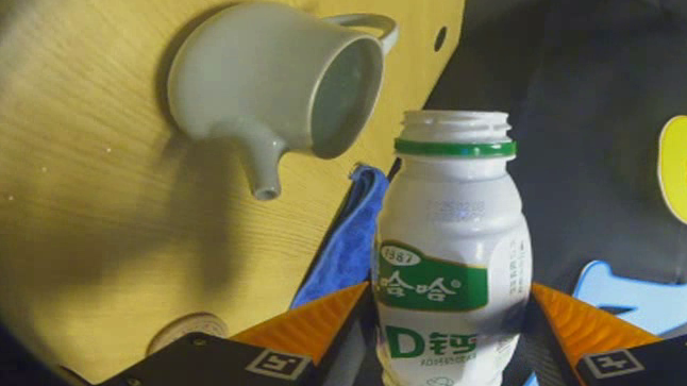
Using depth, how far is point (574, 144) from point (313, 316)? Answer: Around 55.2 cm.
Between point (313, 316) and point (187, 354), which is at greater depth? Answer: Point (313, 316) is the farther one.
Give me the range from the camera to point (509, 219). Answer: I'd say 10.3 cm.
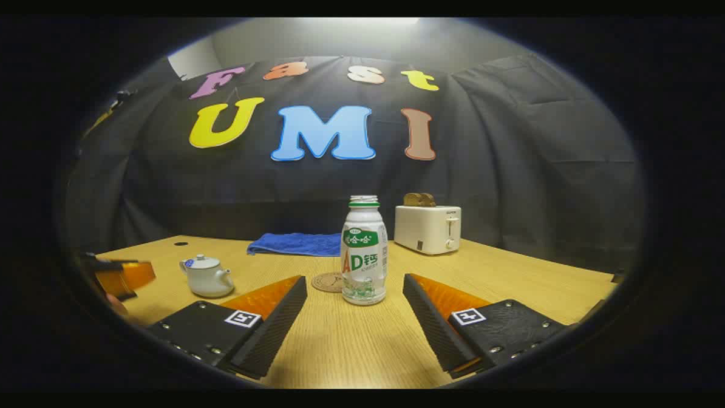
Using depth, how far is point (221, 200) from point (321, 356)? Answer: Around 68.8 cm.
Between point (311, 90) and point (321, 356), which is at greater depth? Answer: Point (311, 90) is the farther one.
Give me the range from the camera to point (252, 218). Answer: I'd say 61.0 cm.
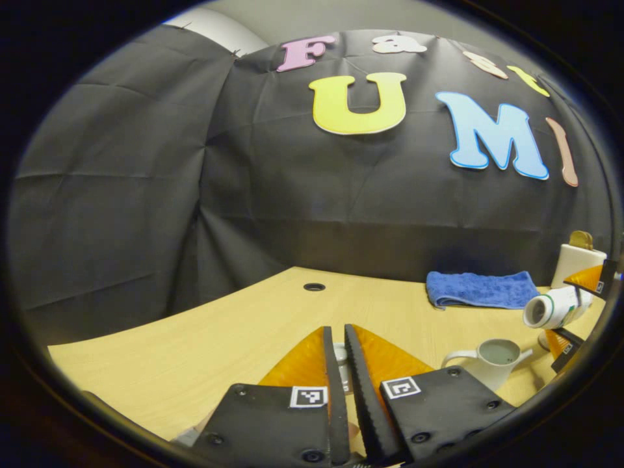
Using depth, how far is point (357, 97) from point (323, 193)? Answer: Around 40.2 cm.
Between point (175, 110) and point (311, 382), which is at greater depth? Answer: Point (175, 110) is the farther one.
Give me the range from the camera to point (222, 164). Answer: I'd say 69.1 cm.
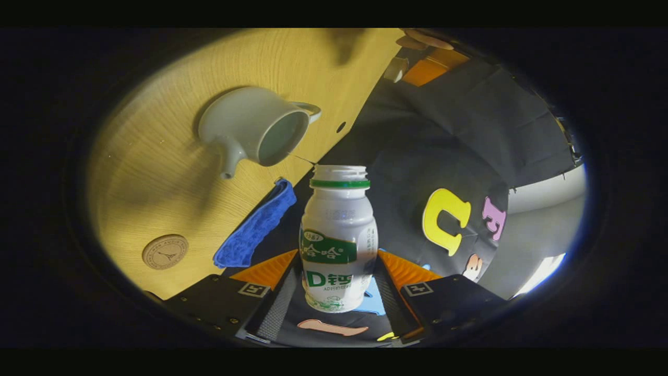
Using depth, how far is point (422, 310) from point (370, 194)? Answer: Around 54.0 cm.
Between point (422, 310) and point (341, 251), which is at greater depth? Answer: Point (341, 251) is the farther one.
Give me the range from the camera to point (370, 194). Answer: I'd say 57.8 cm.
